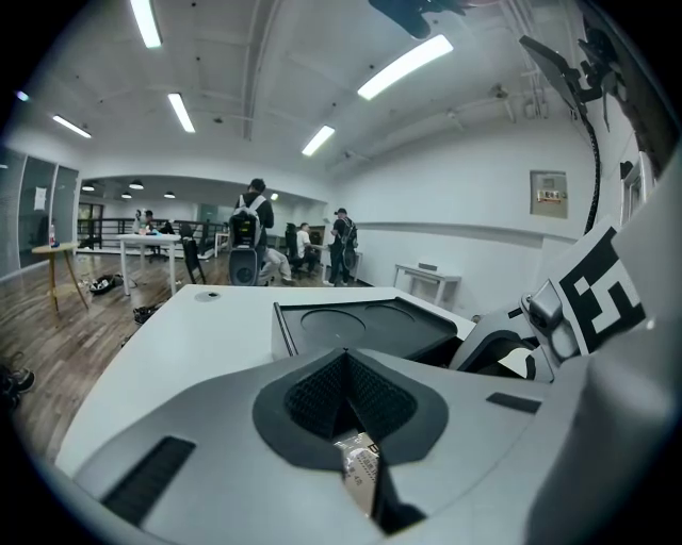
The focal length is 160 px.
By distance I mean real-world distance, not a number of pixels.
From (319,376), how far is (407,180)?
10.657 feet

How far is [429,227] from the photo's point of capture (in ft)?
7.588

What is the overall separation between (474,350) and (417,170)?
10.264ft

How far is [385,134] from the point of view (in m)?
2.534

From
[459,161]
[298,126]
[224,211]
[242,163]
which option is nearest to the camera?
[459,161]

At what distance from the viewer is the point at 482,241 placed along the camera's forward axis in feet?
5.482

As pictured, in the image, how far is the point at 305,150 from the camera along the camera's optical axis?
9.718ft

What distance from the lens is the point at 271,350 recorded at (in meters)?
0.215

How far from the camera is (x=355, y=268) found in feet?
12.137

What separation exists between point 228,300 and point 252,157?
14.968ft

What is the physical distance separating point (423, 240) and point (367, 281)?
1.529m

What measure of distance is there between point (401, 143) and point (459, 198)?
1.734 meters

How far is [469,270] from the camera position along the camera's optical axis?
1820mm

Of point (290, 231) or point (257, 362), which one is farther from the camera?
point (290, 231)

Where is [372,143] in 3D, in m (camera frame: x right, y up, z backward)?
(0.632, 2.721, -2.869)

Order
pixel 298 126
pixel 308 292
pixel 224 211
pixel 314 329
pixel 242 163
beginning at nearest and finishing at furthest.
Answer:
pixel 314 329, pixel 308 292, pixel 298 126, pixel 242 163, pixel 224 211

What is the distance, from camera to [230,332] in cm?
23.5

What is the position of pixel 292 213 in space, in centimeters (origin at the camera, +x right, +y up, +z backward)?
(-154.5, 177.9, -469.9)

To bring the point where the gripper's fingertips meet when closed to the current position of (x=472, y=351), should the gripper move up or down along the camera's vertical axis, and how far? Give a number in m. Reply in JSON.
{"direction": "down", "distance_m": 0.027}

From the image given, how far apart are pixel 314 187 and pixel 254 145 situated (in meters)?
2.002

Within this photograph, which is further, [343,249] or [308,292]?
[343,249]

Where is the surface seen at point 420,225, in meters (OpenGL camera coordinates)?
(1.280, 0.756, -2.456)

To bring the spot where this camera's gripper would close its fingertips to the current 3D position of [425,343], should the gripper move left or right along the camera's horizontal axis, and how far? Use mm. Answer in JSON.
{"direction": "right", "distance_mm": 94}

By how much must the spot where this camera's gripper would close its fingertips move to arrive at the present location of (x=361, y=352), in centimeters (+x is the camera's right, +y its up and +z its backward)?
(0.4, 0.0, 1.2)

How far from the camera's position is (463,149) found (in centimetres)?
168.9

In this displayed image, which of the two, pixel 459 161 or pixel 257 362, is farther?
pixel 459 161

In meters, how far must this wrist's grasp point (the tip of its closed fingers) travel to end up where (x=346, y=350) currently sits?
0.011
